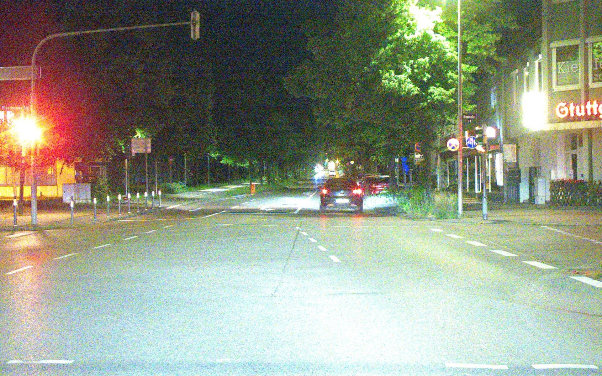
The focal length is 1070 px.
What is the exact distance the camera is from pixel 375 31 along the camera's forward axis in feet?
134

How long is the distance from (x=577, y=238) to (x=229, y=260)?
34.0 feet

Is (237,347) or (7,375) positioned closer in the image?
(7,375)

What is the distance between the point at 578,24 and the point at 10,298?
102 feet

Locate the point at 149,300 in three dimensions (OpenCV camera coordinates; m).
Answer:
(-1.79, 1.39, 12.86)

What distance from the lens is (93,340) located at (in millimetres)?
9736

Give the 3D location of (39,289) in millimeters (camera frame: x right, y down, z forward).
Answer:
(-3350, 1350, 13859)

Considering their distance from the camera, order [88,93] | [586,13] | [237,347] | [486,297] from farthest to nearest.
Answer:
[88,93] > [586,13] > [486,297] > [237,347]

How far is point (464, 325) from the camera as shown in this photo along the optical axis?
10.9 metres

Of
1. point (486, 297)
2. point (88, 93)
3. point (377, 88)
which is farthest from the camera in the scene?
point (88, 93)

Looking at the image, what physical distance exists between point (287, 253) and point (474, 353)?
468 inches

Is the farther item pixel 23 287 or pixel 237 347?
pixel 23 287

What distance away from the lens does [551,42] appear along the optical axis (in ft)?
141

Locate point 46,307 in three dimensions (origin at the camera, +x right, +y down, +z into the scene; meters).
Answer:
(-2.83, 1.37, 12.05)

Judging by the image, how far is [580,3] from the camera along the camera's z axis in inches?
1569

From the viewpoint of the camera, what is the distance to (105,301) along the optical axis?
1280 cm

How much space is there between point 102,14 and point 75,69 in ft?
10.8

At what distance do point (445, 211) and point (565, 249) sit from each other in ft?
47.0

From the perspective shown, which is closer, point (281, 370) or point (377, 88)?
point (281, 370)

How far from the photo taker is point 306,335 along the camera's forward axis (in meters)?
10.1

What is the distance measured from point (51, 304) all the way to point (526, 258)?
10.5 meters

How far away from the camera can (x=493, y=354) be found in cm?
914

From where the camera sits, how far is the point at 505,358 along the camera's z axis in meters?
9.02
